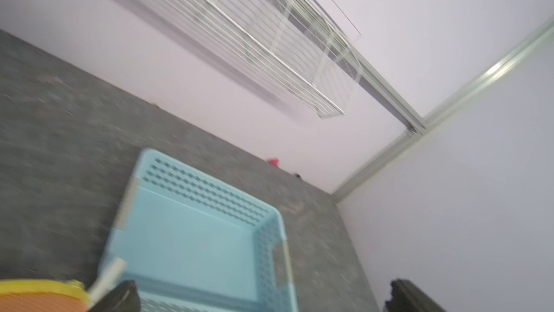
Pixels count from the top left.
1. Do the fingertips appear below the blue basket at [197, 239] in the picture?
Yes.
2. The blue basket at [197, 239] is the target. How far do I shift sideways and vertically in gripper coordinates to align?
12 cm left, 27 cm down.
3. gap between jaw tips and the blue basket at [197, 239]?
41 cm.
